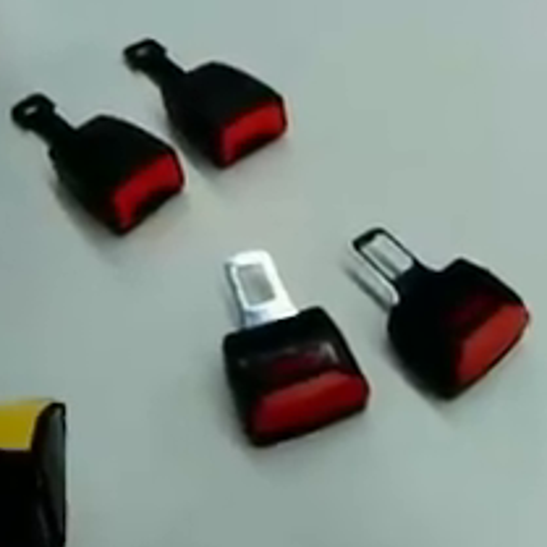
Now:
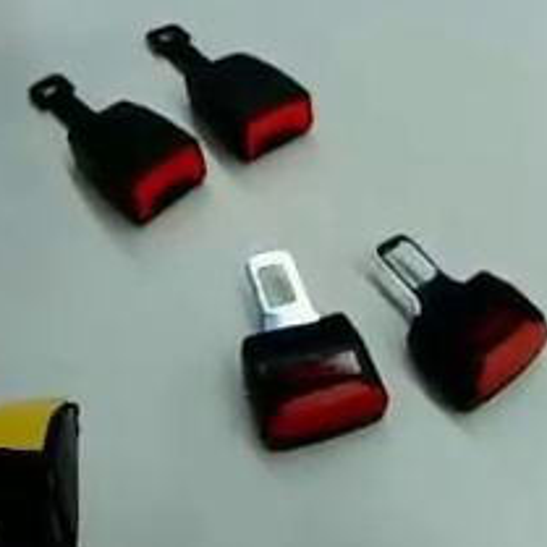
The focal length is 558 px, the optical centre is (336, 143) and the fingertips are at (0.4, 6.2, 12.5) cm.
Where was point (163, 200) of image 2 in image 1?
[143, 209]
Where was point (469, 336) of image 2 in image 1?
[447, 322]
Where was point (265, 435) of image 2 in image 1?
[249, 430]
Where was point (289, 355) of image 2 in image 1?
[268, 351]
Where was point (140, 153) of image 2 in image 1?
[119, 165]
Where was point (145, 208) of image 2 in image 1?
[125, 217]
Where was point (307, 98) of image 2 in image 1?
[280, 101]
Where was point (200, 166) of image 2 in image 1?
[178, 174]
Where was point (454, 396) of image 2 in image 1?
[435, 383]
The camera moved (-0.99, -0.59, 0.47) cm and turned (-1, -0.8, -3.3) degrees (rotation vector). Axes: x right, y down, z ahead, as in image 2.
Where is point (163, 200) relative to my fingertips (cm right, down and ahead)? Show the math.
In image 1: (143, 209)
Lens distortion: too large to triangulate
Depth by eye ≈ 27.5 cm
Right of the camera ≈ -8.8 cm
Down from the camera ≈ 2.9 cm
Offset = (right, down, depth) - fingertips = (-8.8, 2.9, 27.5) - (0.4, 6.2, 12.5) = (-9.2, -3.3, 15.0) cm
Would the fingertips close on that exact spot? no
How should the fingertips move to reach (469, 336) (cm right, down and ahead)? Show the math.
In image 1: (447, 322)
Lens distortion: too large to triangulate
Depth by eye ≈ 21.5 cm
Right of the camera ≈ 5.5 cm
Down from the camera ≈ 7.9 cm
Offset = (right, down, depth) - fingertips = (5.5, 7.9, 21.5) - (0.4, 6.2, 12.5) = (5.1, 1.7, 9.0) cm
Would the fingertips close on that exact spot? no
